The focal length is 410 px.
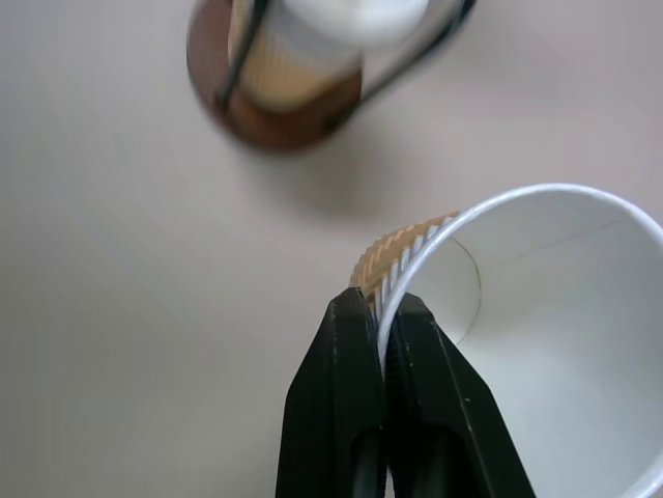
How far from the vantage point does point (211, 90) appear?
0.229m

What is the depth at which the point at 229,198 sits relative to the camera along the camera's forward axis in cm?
24.0

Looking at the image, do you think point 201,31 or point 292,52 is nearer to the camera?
point 292,52

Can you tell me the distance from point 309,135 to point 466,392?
212 mm

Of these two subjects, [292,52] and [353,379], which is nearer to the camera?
[353,379]

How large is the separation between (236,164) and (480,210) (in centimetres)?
18.9

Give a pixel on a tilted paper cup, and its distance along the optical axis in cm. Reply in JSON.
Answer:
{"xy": [539, 353], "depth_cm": 11.6}

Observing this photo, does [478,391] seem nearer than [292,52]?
Yes

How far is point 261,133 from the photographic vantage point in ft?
0.781

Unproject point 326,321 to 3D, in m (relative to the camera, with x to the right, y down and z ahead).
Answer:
(0.000, 0.013, 0.074)

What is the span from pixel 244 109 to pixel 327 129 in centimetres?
5.2

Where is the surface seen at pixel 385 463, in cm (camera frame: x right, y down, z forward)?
(0.9, 3.1, 5.9)

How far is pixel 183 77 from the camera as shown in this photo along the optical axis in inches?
9.03

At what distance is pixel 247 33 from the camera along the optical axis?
0.166 meters

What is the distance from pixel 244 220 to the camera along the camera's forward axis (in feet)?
0.797

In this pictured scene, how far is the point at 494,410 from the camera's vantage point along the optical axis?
2.40 inches

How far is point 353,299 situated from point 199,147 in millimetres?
186

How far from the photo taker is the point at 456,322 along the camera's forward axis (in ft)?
0.466
